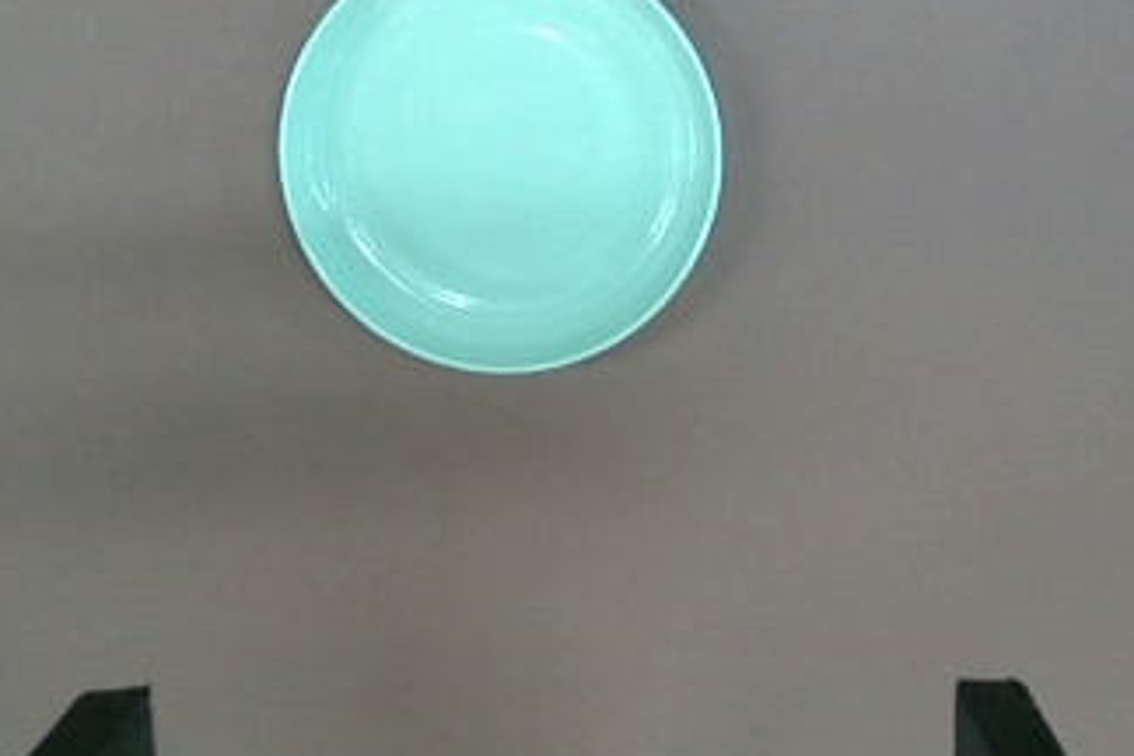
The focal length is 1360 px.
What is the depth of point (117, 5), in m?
0.62
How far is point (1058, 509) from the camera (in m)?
0.65
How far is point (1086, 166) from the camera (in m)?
0.62
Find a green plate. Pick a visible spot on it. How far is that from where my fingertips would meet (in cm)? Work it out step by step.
Where the fingertips would meet: pixel (555, 708), depth ~ 16.4 cm
Green plate: pixel (502, 131), depth ~ 62.4 cm
Ahead = object depth - fingertip depth = 62.4 - 16.4 = 46.0 cm
Right of the fingertips ~ -5.5 cm
Down from the fingertips ~ -9.8 cm
Total distance = sqrt(ahead**2 + right**2 + down**2) = sqrt(46.0**2 + (-5.5)**2 + (-9.8)**2) = 47.4 cm
